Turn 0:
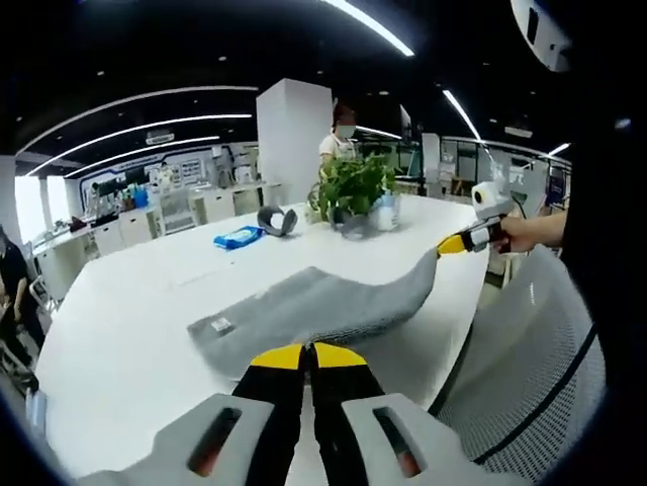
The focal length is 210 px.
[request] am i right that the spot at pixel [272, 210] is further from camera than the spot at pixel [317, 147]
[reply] no
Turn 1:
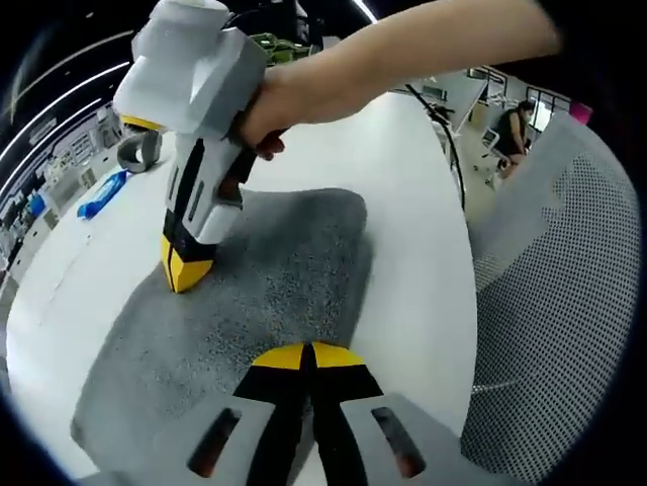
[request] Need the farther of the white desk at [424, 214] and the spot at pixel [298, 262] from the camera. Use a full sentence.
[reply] In terms of distance to the camera, between the white desk at [424, 214] and the spot at pixel [298, 262] the larger belongs to the white desk at [424, 214].
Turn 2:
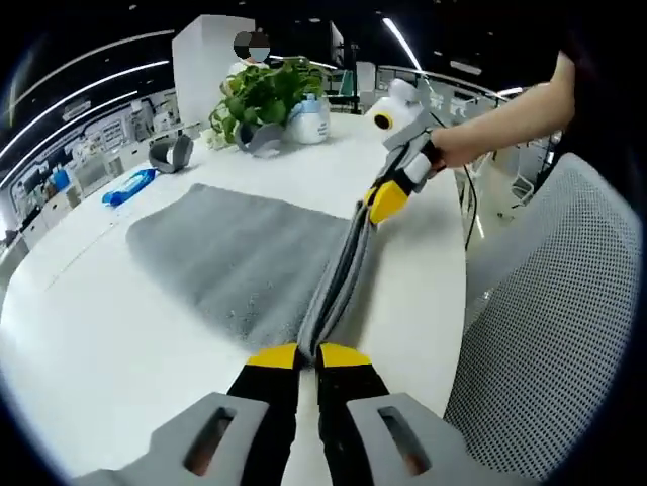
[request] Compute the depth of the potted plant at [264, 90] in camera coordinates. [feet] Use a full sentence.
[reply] The camera sees the potted plant at [264, 90] at a depth of 1.5 feet.
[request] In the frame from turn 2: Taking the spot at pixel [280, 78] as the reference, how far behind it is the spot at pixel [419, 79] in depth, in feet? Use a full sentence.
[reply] Behind the spot at pixel [280, 78], at a greater camera distance, sits the spot at pixel [419, 79], by 11.4 feet.
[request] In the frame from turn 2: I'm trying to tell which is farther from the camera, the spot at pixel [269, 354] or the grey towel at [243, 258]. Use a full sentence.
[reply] Of the spot at pixel [269, 354] and the grey towel at [243, 258], the one sitting further away is the grey towel at [243, 258].
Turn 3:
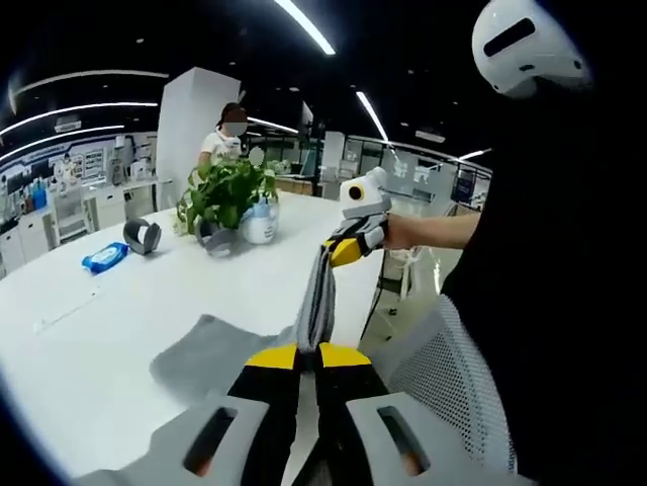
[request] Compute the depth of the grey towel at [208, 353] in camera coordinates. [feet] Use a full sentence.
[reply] The depth of the grey towel at [208, 353] is 1.0 feet.
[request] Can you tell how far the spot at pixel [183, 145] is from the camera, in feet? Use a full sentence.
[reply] The depth of the spot at pixel [183, 145] is 8.3 feet.
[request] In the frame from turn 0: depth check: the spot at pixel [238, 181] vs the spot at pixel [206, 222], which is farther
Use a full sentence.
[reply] Looking at the spot at pixel [238, 181] and the spot at pixel [206, 222], the one further back is the spot at pixel [238, 181].
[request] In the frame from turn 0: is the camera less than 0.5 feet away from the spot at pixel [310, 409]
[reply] no
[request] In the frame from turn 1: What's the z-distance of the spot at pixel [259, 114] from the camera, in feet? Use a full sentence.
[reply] By my estimate, the spot at pixel [259, 114] is 0.3 feet from the camera.
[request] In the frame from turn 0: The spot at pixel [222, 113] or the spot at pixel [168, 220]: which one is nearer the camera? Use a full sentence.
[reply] Of the spot at pixel [222, 113] and the spot at pixel [168, 220], the camera is closer to the spot at pixel [168, 220].
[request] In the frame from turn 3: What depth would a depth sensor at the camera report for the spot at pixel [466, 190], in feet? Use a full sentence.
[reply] Seen from the camera, the spot at pixel [466, 190] lies at a depth of 14.4 feet.
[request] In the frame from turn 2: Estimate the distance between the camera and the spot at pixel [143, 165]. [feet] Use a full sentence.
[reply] The z-distance from the camera to the spot at pixel [143, 165] is 2.2 feet.
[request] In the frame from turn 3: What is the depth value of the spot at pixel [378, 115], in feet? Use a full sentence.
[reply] From the lens, the spot at pixel [378, 115] is about 13.9 feet away.
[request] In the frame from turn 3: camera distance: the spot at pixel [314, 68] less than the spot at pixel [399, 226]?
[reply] no
